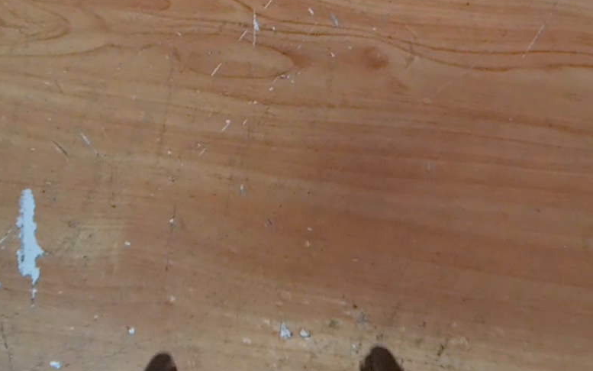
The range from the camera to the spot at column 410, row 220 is 7.6 in.
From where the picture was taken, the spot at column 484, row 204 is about 7.7 in away.
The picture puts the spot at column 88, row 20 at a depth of 7.2 in.
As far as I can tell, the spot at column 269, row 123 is 7.4 in from the camera.
